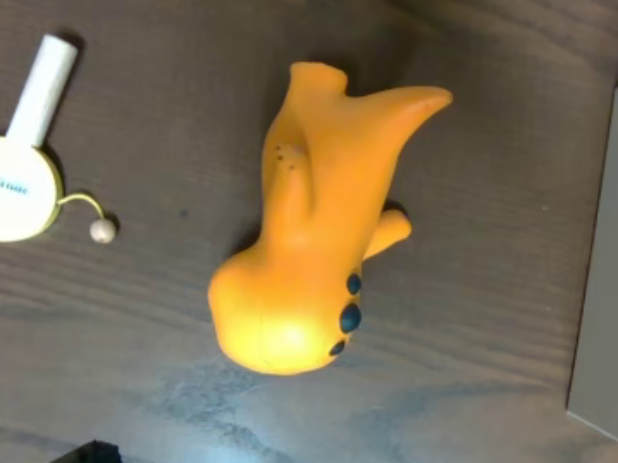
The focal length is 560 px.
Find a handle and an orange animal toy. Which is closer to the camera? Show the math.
Handle: at (50, 71), depth ≈ 26.5 cm
Orange animal toy: at (286, 284), depth ≈ 23.3 cm
Comparison: 23.3 < 26.5
Closer: orange animal toy
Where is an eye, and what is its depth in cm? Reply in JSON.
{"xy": [352, 315], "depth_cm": 24.2}
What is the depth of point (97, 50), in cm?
28.0
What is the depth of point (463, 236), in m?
0.308
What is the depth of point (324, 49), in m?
0.296
